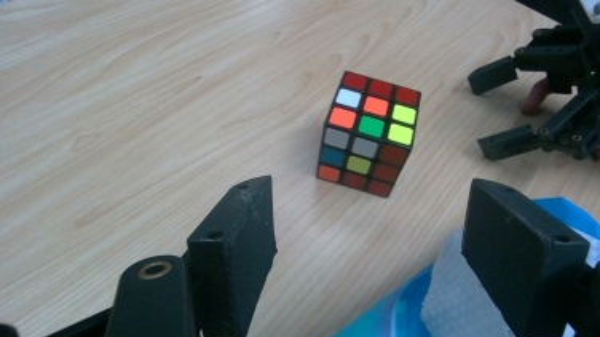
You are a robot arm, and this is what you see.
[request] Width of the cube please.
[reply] 54 mm.
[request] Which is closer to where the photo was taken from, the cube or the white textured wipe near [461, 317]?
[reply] The white textured wipe.
